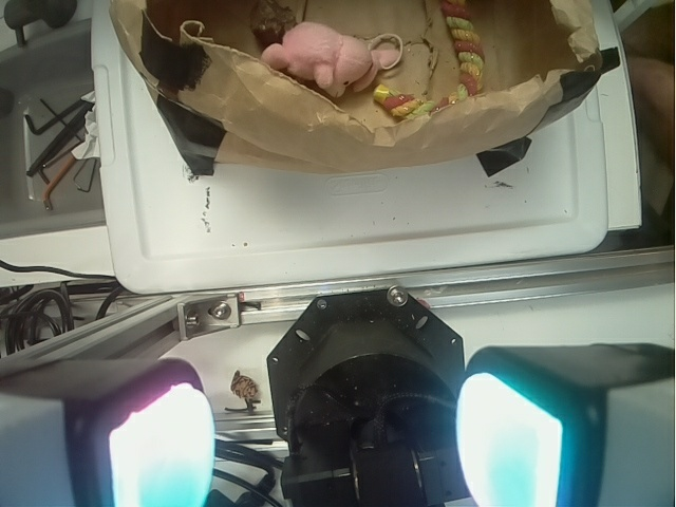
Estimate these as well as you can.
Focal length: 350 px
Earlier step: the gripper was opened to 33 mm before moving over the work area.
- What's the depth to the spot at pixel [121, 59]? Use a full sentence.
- The distance from the camera to the spot at pixel [121, 59] is 29.4 centimetres.
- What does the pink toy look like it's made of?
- Soft plush fabric
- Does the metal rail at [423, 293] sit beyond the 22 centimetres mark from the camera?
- Yes
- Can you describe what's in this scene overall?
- A crumpled brown paper container patched with black tape sits on a white plastic lid, holding a pink plush animal and a colourful braided rope. Below it are metal rails and a black mount, with two glowing gripper fingers at the bottom corners. A grey tray with hex keys is off to the left, along with some black cables.
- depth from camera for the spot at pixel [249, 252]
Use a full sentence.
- The camera sees the spot at pixel [249, 252] at a depth of 29.8 centimetres.
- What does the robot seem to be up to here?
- It seems to be picking up toys from, or putting them into, an open container.
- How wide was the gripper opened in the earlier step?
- The gripper was opened to 33 mm.
